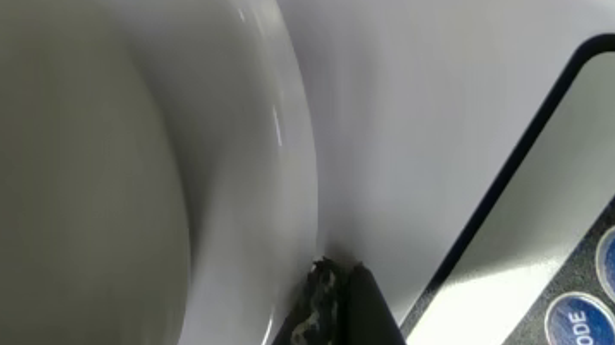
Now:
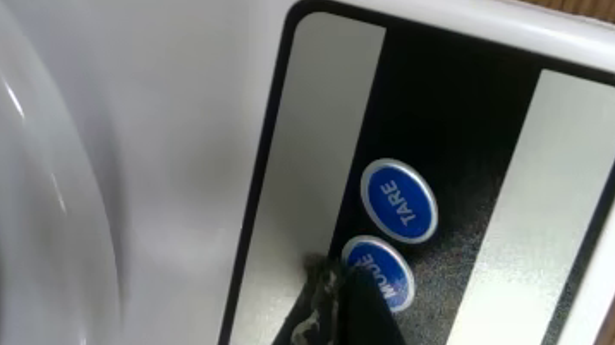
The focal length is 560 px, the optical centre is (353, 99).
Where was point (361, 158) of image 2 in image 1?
[613, 214]
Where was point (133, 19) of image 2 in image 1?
[388, 6]
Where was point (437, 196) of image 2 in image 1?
out of view
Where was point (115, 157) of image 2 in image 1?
[331, 145]
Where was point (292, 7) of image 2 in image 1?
[590, 39]
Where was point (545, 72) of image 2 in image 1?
out of view
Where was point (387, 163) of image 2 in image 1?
out of view
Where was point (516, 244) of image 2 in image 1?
out of view
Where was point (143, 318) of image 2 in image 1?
hidden
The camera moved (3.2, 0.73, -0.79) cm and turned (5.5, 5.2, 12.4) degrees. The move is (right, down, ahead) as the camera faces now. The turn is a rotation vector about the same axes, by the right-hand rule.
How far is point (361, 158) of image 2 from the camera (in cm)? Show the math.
Same point in image 1: (613, 214)
Lens distortion: small
With the camera's turn undone = (613, 214) rotated by (-5.5, -5.2, -12.4) degrees = (582, 213)
Parallax in x = 582 − 361 = 221 px
Pixels from centre = 582 − 353 = 229 px
Depth = (focal length × move right − pixels from centre × move ahead) ÷ parallax = (560 × 3.2 − 229 × (-0.79)) ÷ 221 = (1792 − (-180.91)) ÷ 221 = 1972.91 ÷ 221 = 8.9 cm
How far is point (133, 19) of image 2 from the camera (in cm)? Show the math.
Same point in image 1: (388, 6)
Lens distortion: small
With the camera's turn undone = (388, 6) rotated by (-5.5, -5.2, -12.4) degrees = (323, 60)
Parallax in x = 323 − 133 = 190 px
Pixels from centre = 323 − 353 = -30 px
Depth = (focal length × move right − pixels from centre × move ahead) ÷ parallax = (560 × 3.2 − (-30) × (-0.79)) ÷ 190 = (1792 − 23.7) ÷ 190 = 1768.3 ÷ 190 = 9.3 cm
